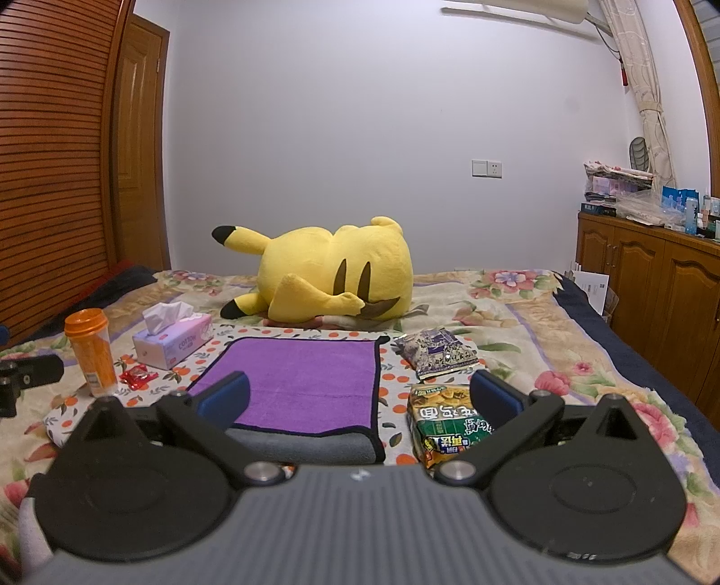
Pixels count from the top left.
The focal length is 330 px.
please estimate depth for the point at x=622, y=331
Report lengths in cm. about 121.4 cm
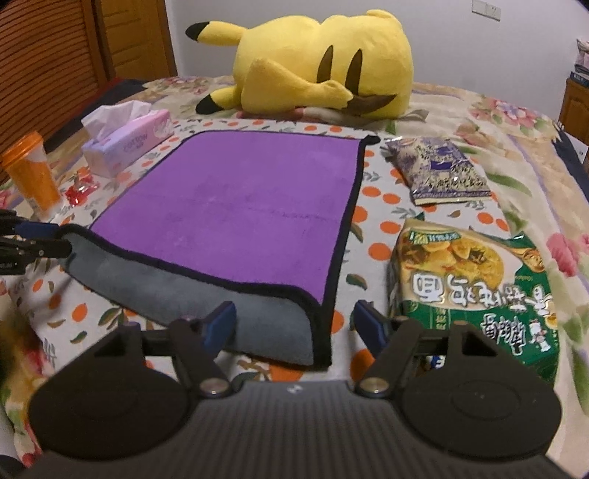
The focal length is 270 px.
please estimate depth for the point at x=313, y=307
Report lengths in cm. about 16.2 cm
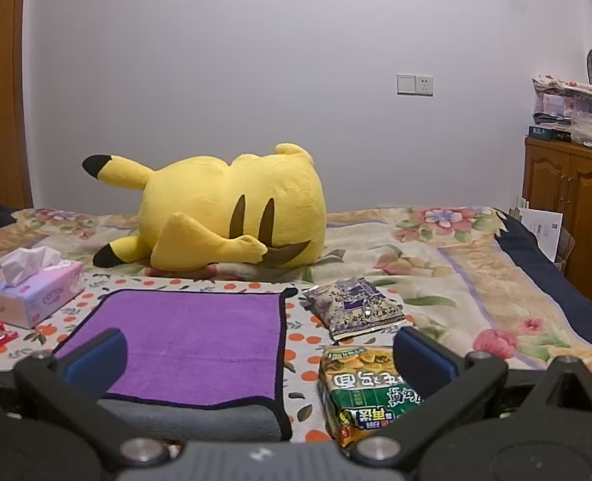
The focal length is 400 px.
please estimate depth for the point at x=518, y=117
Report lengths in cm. about 169.0 cm
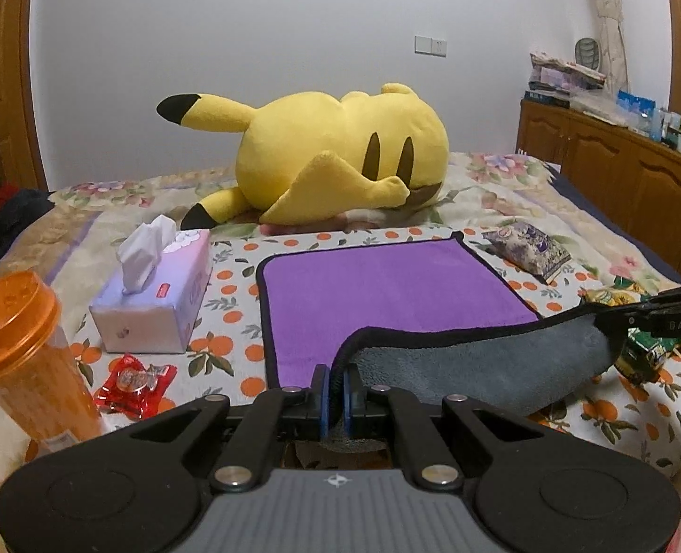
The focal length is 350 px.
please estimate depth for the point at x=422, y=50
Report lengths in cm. about 140.9 cm
